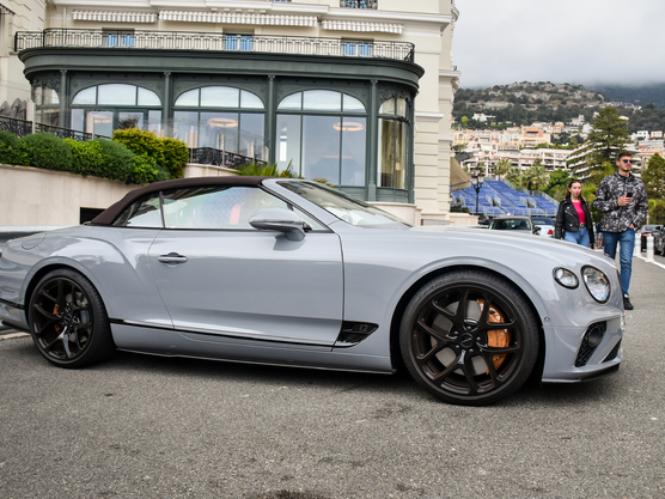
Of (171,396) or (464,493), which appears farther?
(171,396)

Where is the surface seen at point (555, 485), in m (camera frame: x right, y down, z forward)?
(0.87, 0.92, 2.49)

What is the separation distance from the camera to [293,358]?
3.86 m

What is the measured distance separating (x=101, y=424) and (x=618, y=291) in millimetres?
2933

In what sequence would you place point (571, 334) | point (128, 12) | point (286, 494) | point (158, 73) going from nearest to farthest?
point (286, 494) < point (571, 334) < point (158, 73) < point (128, 12)

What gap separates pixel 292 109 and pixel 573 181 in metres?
16.2

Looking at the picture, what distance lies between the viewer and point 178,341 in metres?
4.13

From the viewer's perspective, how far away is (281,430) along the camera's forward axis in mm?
3145

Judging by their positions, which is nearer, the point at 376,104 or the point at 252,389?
the point at 252,389

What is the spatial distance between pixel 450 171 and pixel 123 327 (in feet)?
113

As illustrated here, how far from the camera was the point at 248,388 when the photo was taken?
394cm

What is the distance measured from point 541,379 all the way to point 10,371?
136 inches

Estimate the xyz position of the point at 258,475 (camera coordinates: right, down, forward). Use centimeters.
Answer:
(-30, 92, 259)

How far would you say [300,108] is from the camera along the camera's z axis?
24230 mm

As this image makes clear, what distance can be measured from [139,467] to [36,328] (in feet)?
7.44

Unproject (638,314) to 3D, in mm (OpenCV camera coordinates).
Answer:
(3610, 763, 7546)

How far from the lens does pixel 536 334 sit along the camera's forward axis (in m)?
3.42

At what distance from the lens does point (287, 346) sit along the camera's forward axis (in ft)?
12.6

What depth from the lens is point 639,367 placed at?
14.7ft

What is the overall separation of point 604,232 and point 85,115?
54.2 feet

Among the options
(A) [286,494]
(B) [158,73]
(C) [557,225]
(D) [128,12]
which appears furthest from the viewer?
(D) [128,12]

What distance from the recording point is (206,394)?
380cm

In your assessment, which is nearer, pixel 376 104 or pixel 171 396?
pixel 171 396
